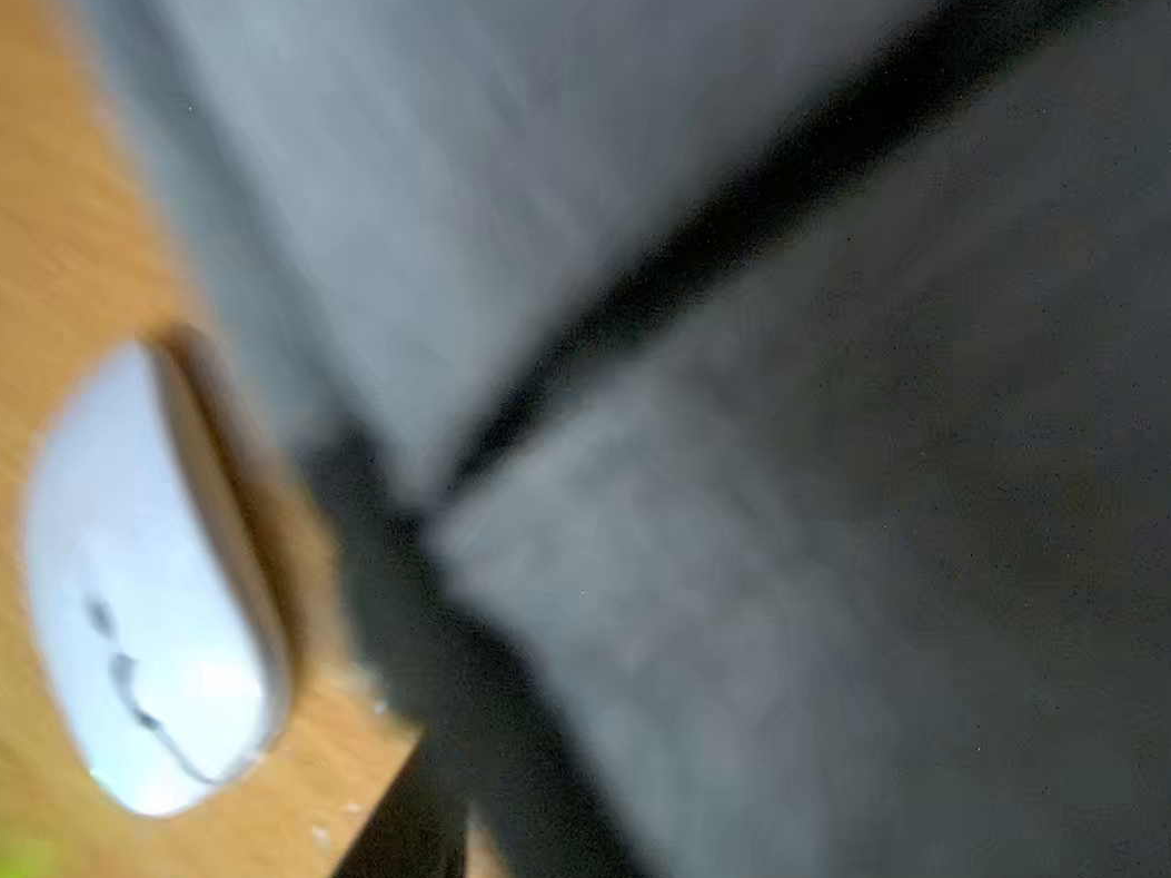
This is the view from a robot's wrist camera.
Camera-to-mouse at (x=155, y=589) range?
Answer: Around 6.7 inches.
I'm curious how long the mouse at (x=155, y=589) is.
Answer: Around 4.2 inches.
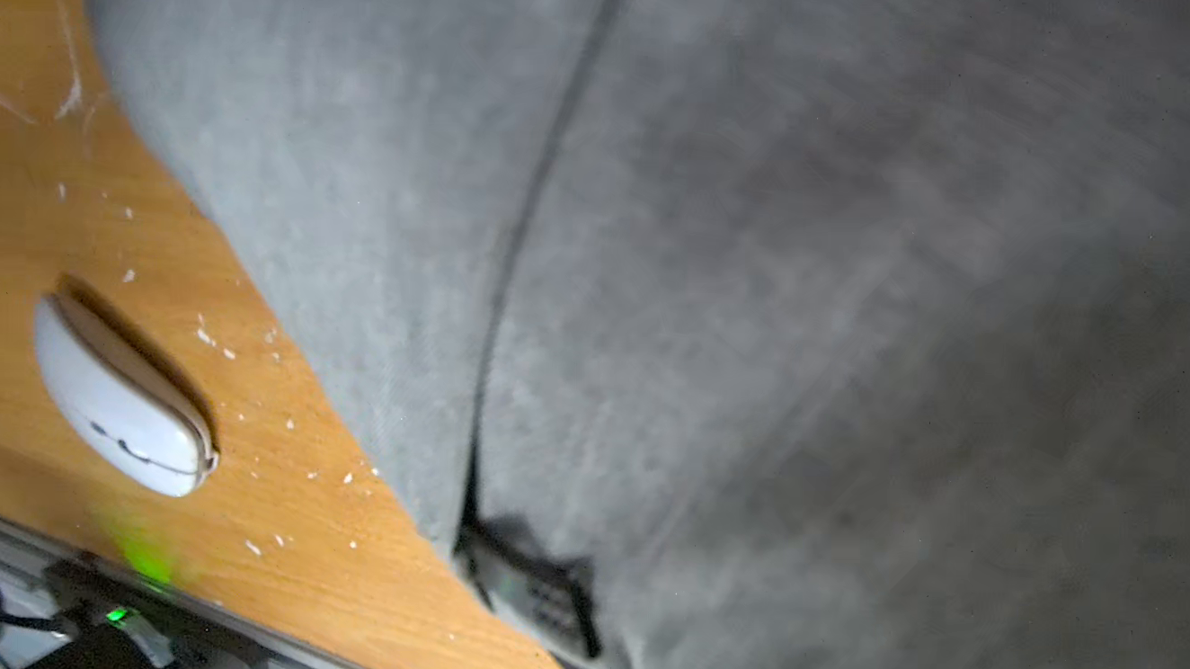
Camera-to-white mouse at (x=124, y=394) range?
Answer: Around 10.9 inches.
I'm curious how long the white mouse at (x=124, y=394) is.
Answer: Around 4.1 inches.
